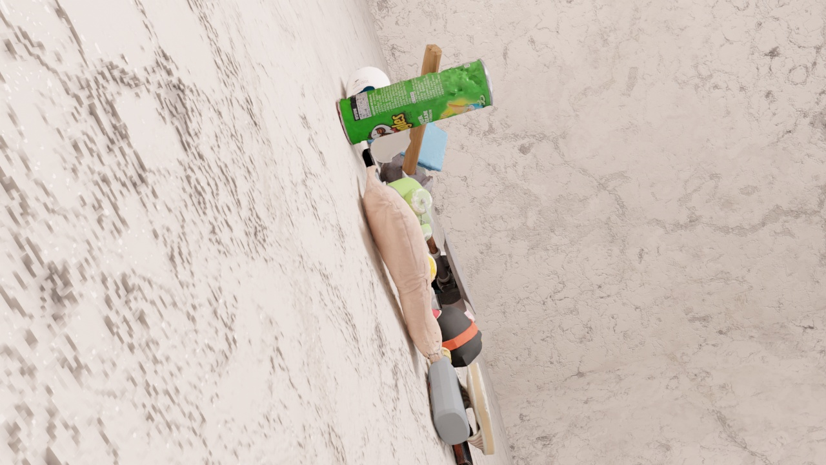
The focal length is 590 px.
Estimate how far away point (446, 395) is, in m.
0.887
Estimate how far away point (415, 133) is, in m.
0.971
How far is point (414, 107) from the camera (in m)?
0.836
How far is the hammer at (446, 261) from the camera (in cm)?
110.2
